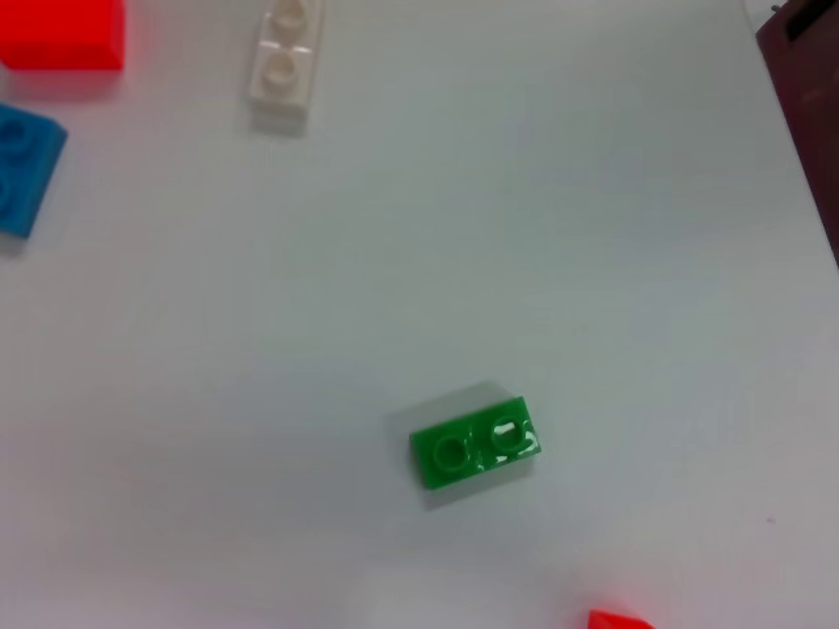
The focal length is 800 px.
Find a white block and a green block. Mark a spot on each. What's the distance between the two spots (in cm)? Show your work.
White block: at (285, 55), depth ~ 22.0 cm
Green block: at (473, 447), depth ~ 21.0 cm
Difference across the image ~ 11.8 cm
Depth difference = 22.0 - 21.0 = 1.0 cm
Distance = sqrt(difference across the image**2 + depth difference**2) = sqrt(11.8**2 + 1.0**2) = 11.8 cm
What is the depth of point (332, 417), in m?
0.216
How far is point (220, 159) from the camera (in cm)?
22.5
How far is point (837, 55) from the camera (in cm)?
50.6
